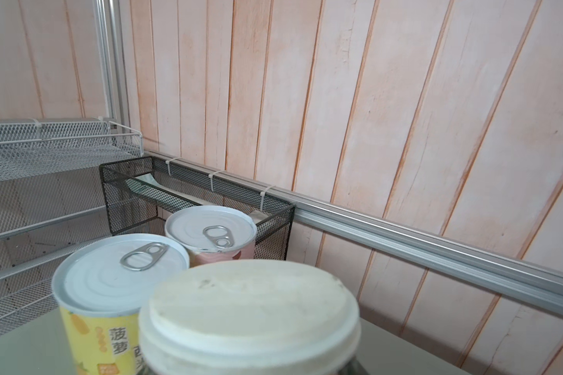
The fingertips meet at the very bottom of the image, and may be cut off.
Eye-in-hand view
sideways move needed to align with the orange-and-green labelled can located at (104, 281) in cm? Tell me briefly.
7.9 cm to the left, approximately.
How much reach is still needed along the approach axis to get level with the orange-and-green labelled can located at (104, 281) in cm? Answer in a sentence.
The orange-and-green labelled can located at (104, 281) is 5.6 cm ahead.
